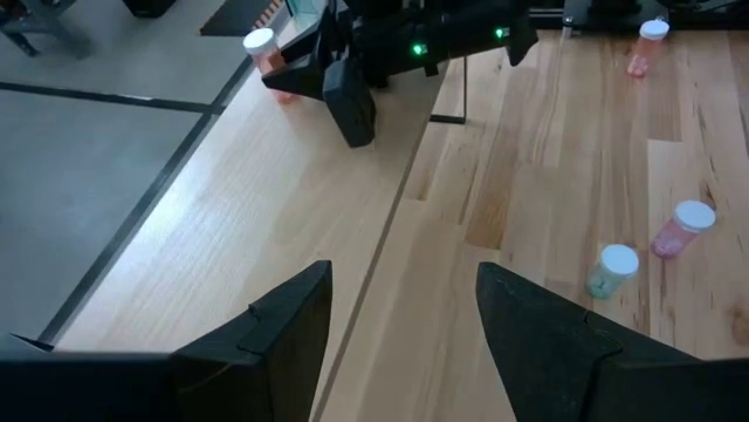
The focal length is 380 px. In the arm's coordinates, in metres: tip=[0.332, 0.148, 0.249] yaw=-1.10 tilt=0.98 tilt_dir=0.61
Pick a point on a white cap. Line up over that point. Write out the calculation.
White cap: pixel (693, 212)
Where the gripper would land: (457, 412)
Offset right in the image: about 0.206 m
Offset up in the image: about 0.127 m
Image right, in the arm's axes = (cos(yaw), sin(yaw)) = (cos(-1.10), sin(-1.10)) = (0.454, -0.891)
Image up, in the arm's axes = (-sin(yaw), cos(yaw)) = (0.891, 0.454)
Move = offset right * image right + offset up * image up = 0.206 * (0.454, -0.891) + 0.127 * (0.891, 0.454) = (0.207, -0.126) m
Target = tip + move = (0.332, 0.148) + (0.207, -0.126) = (0.539, 0.022) m
Distance to move = sqrt(0.207^2 + (-0.126)^2) = 0.242 m
Already lined up (within 0.02 m)? 0.242 >= 0.02, so no
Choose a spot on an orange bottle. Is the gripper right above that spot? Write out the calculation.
Orange bottle: pixel (261, 45)
Where the gripper would land: (457, 412)
Offset right in the image: about -0.122 m
Offset up in the image: about 0.254 m
Image right, in the arm's axes = (cos(yaw), sin(yaw)) = (cos(-1.10), sin(-1.10)) = (0.454, -0.891)
Image up, in the arm's axes = (-sin(yaw), cos(yaw)) = (0.891, 0.454)
Move = offset right * image right + offset up * image up = -0.122 * (0.454, -0.891) + 0.254 * (0.891, 0.454) = (0.171, 0.224) m
Target = tip + move = (0.332, 0.148) + (0.171, 0.224) = (0.503, 0.372) m
Distance to move = sqrt(0.171^2 + 0.224^2) = 0.282 m
Lined up (within 0.02 m)? 0.282 >= 0.02, so no
